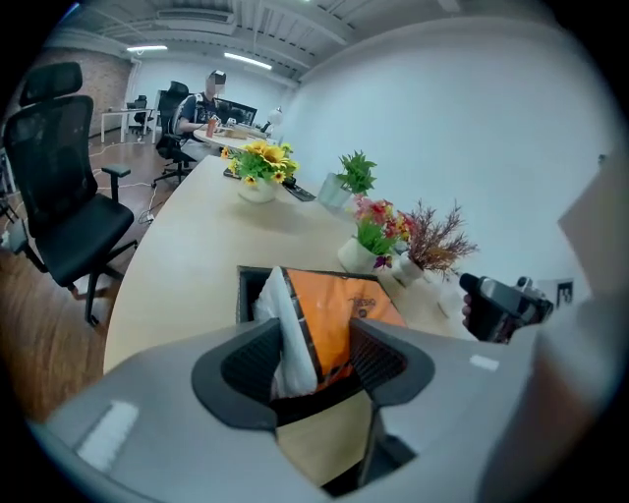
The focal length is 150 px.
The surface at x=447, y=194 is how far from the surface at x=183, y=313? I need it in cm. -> About 116.4 cm, straight-line.
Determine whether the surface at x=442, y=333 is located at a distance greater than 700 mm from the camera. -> no
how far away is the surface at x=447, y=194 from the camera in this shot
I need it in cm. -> I'd estimate 67.0 cm.
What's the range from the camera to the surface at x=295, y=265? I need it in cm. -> Roughly 30.3 cm.
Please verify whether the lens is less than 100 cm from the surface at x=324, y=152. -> no
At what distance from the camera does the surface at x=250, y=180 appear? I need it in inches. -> Somewhere near 13.0 in.
